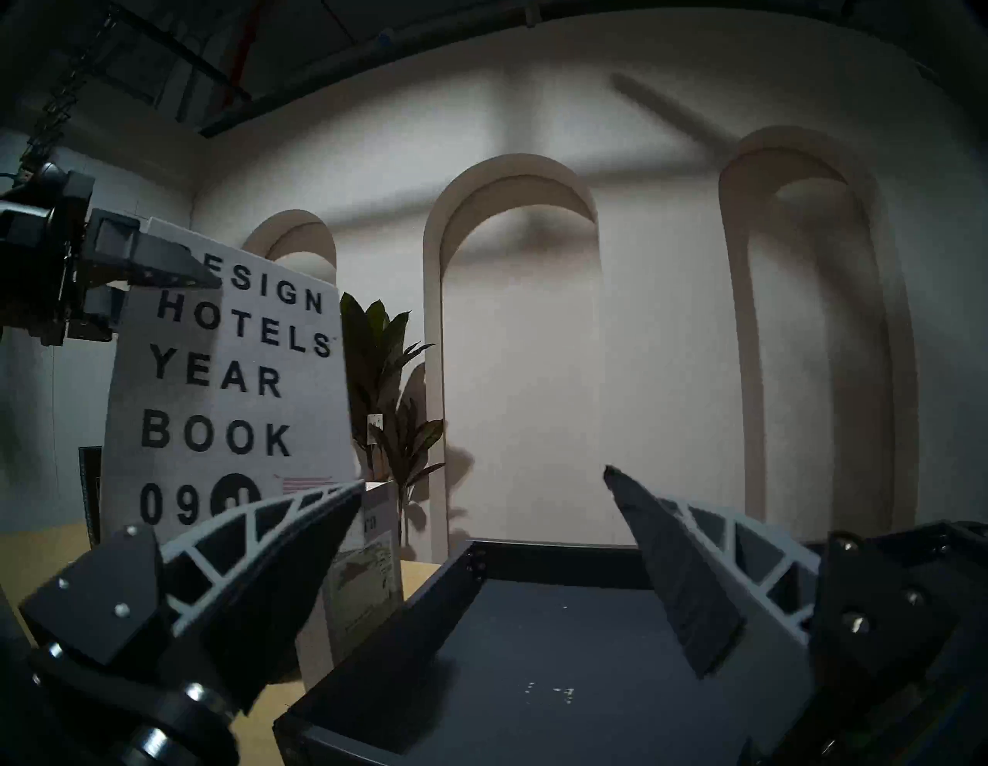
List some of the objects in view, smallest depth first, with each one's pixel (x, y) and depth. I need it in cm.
- black tray: [515, 654]; 34.1 cm
- white box: [361, 587]; 39.3 cm
- green potted plant: [387, 426]; 162.4 cm

